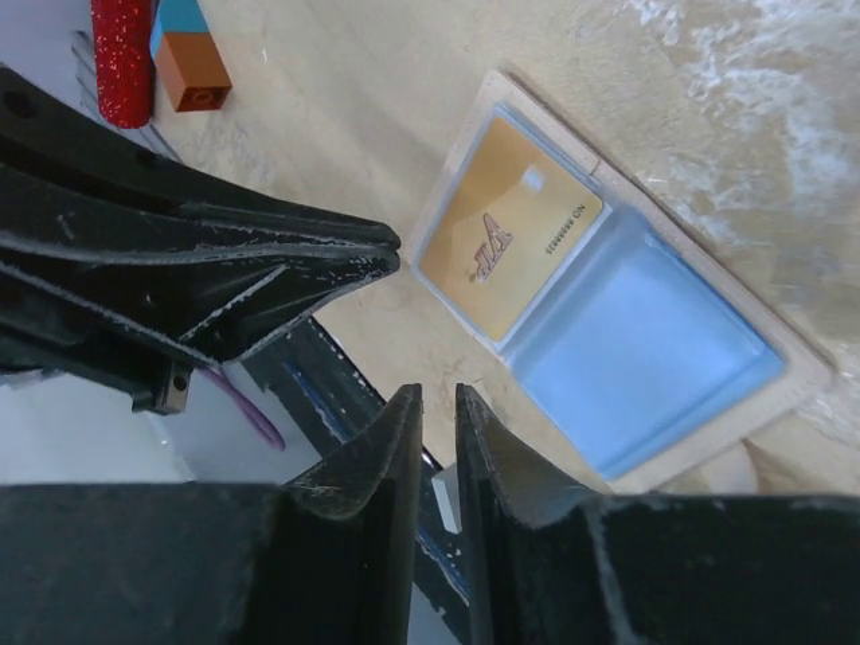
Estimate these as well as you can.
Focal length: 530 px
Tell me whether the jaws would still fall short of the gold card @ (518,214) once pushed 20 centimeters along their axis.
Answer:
No.
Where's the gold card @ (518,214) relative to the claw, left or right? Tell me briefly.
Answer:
Relative to my fingers, the gold card @ (518,214) is on my right.
